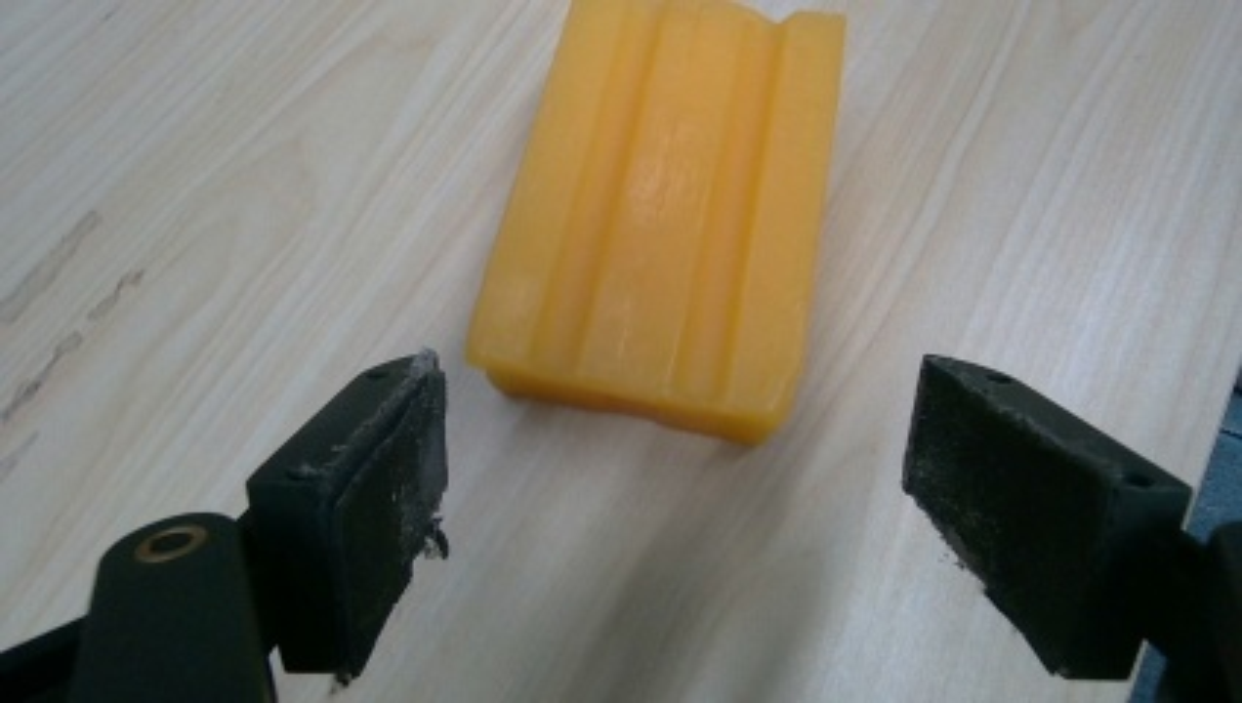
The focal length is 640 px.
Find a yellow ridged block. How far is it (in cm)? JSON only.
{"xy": [645, 306], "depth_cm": 13.6}
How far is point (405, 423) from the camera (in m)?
0.080
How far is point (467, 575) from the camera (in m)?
0.150
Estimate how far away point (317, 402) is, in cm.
16.6
